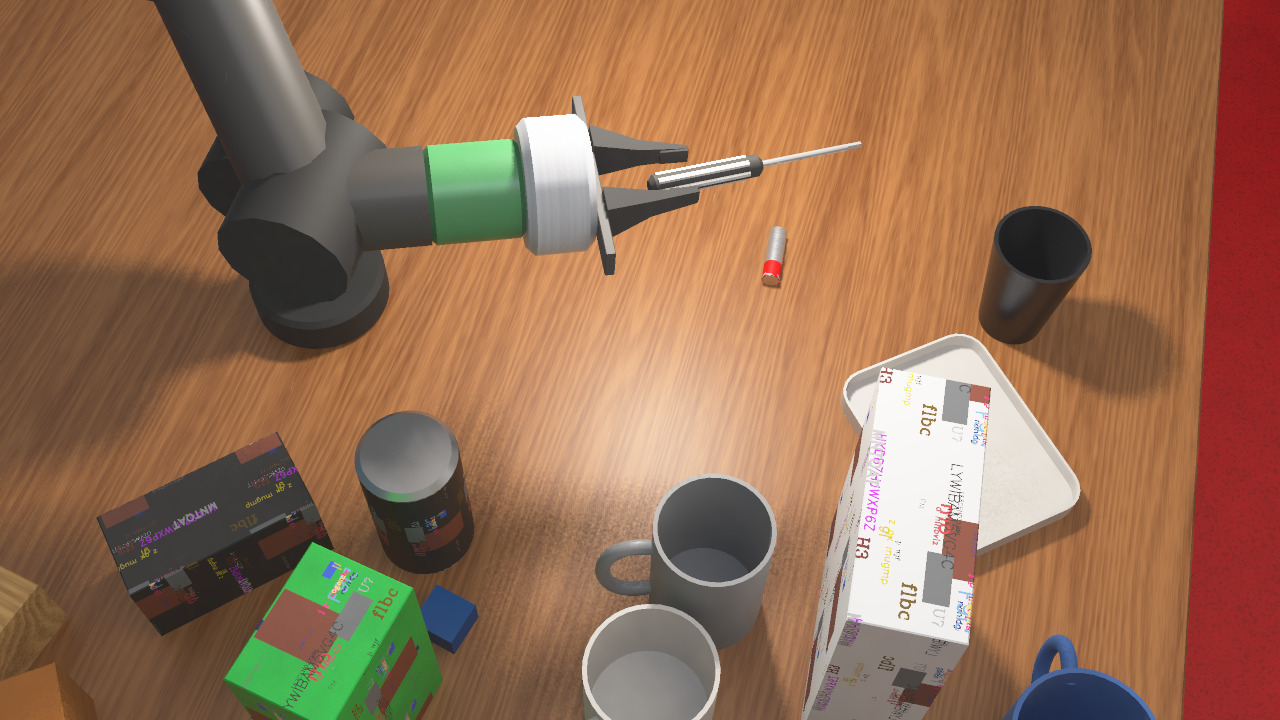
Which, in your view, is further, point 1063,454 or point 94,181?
point 94,181

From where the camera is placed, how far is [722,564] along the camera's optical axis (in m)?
0.942

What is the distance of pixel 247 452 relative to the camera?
905 mm

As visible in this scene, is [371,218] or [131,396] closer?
[371,218]

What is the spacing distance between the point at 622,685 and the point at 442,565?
14.9cm

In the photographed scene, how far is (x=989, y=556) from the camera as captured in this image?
95.3 cm

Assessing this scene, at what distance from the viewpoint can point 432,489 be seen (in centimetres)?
84.0

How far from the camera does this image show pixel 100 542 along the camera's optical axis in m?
0.947

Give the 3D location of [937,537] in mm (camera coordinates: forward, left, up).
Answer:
(717, -159, -95)

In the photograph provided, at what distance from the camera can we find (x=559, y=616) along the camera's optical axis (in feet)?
3.030

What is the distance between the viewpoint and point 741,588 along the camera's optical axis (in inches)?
32.59

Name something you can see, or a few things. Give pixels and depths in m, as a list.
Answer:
- box (901, 553): 0.712 m
- mug (705, 548): 0.948 m

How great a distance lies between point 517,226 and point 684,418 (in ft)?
0.864

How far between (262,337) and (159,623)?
0.798ft

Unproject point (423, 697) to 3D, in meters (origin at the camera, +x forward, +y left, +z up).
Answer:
(0.869, 0.140, -0.218)

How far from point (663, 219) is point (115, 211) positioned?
0.451 m

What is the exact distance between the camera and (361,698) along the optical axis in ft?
2.463

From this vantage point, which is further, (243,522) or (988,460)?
(988,460)
